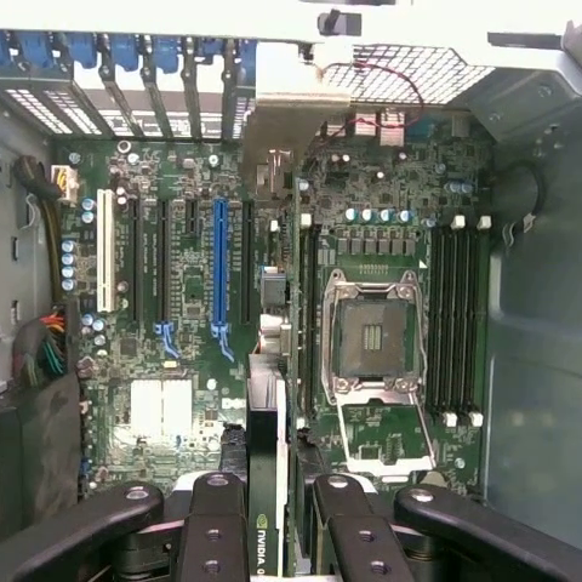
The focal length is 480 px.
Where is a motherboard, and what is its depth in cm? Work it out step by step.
Location: (178, 257)
Edges: (81, 306), (486, 305)
Span in pixels = sqrt((486 - 81)**2 + (306 - 305)**2) = 405 px
True span ~ 30.5 cm
Depth = focal length * true span / span in pixels = 480 * 30.5 / 405 = 36.1 cm
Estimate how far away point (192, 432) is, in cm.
35.7
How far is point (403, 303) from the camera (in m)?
0.36
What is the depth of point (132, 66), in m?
0.23
